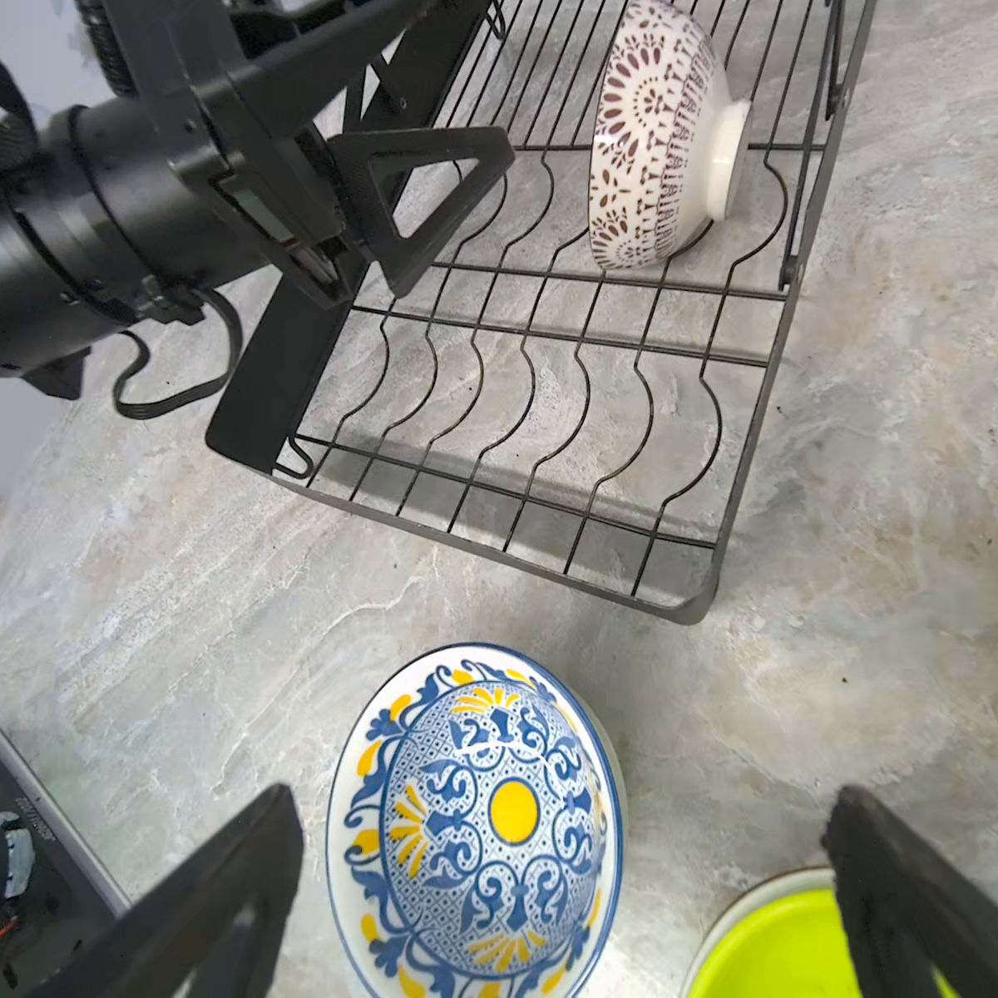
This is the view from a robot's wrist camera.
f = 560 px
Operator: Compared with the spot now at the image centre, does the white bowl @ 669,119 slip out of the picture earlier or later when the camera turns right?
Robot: later
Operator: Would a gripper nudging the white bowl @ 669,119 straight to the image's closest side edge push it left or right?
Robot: right
